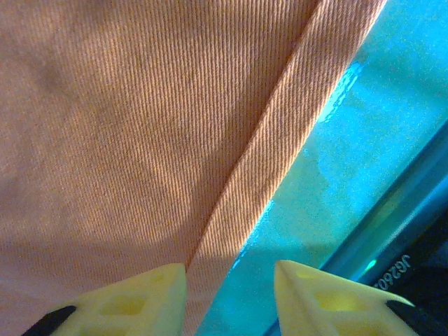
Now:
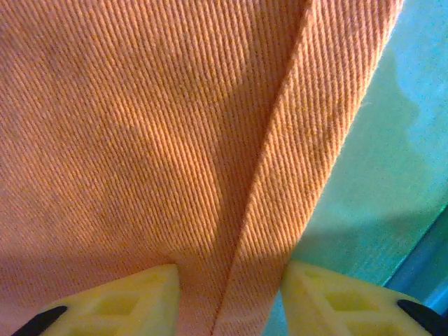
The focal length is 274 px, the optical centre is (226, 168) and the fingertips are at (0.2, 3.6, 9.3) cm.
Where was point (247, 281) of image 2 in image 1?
[201, 271]
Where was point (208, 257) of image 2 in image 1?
[177, 249]
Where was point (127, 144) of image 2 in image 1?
[137, 172]
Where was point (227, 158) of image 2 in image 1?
[201, 191]
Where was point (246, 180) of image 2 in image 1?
[211, 205]
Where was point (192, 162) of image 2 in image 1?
[178, 189]
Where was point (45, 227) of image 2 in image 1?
[61, 216]
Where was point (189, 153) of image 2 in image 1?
[177, 184]
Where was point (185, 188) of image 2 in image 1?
[171, 204]
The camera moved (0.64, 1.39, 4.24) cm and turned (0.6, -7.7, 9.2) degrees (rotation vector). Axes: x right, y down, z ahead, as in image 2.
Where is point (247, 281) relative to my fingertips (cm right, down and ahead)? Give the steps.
Match in image 1: (201, 271)
Lens distortion: small
Without the rotation = (201, 271) rotated by (-0.6, 7.7, -9.2) degrees = (255, 274)
Shift in x = 255 - 247 = 8 px, too small to triangulate
Depth: about 9.1 cm
Right of the camera = (x - centre x) * depth / focal length = (247 - 226) * 9.1 / 274 = 0.7 cm
Down from the camera = (y - centre y) * depth / focal length = (281 - 168) * 9.1 / 274 = 3.8 cm
From the fingertips = (right, down, depth) - fingertips = (0.7, 3.8, 9.1) - (0.2, 3.6, 9.3) = (0.5, 0.2, -0.2) cm
Between the fingers? yes
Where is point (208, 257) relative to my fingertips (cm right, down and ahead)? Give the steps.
Match in image 1: (177, 249)
Lens distortion: small
Without the rotation = (177, 249) rotated by (-0.6, 7.7, -9.2) degrees = (228, 255)
Shift in x = 228 - 208 = 20 px
Pixels from centre = 228 - 226 = 2 px
Depth = (focal length * move right - pixels from centre * move ahead) / shift = (274 * 0.64 - 2 * 4.24) / 20 = (175.36 - 8.48) / 20 = 166.88 / 20 = 8.3 cm
Right of the camera = (x - centre x) * depth / focal length = (208 - 226) * 8.3 / 274 = -0.5 cm
Down from the camera = (y - centre y) * depth / focal length = (257 - 168) * 8.3 / 274 = 2.7 cm
From the fingertips = (right, down, depth) - fingertips = (-0.5, 2.7, 8.3) - (0.2, 3.6, 9.3) = (-0.7, -0.9, -1.0) cm
Between the fingers? maybe
